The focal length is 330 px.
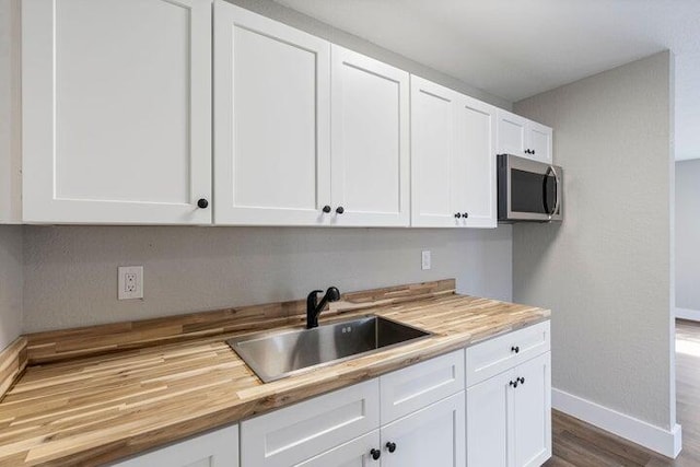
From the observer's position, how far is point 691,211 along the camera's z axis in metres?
4.68

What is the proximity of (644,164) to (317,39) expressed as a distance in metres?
2.15

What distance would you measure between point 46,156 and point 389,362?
1144 mm

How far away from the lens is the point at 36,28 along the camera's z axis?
0.83 meters

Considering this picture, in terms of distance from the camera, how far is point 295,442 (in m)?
0.93

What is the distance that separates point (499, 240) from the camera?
8.77 ft

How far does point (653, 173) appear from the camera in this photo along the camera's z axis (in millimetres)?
2016

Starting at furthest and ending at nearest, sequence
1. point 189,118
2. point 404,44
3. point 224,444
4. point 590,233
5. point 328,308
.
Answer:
point 590,233
point 404,44
point 328,308
point 189,118
point 224,444

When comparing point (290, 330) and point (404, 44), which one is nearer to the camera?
point (290, 330)

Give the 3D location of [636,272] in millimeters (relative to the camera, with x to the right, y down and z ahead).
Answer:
(1833, 252, 2092)

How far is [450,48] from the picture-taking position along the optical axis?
1.98m

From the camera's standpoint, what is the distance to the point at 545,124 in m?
2.57

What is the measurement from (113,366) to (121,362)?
0.03 m

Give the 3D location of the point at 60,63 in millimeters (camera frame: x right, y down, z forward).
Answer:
(-764, -448, 862)

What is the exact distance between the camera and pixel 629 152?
2.12 metres

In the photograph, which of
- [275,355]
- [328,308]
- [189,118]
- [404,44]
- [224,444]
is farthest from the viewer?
[404,44]

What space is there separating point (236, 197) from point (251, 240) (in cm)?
43

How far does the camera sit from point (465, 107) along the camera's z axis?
182 centimetres

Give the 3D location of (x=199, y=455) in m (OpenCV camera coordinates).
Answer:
(-0.36, 0.54, 0.79)

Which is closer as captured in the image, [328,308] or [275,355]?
[275,355]

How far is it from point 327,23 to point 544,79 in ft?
5.39

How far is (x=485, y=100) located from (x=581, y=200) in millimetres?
1039

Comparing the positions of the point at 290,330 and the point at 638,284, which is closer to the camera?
the point at 290,330
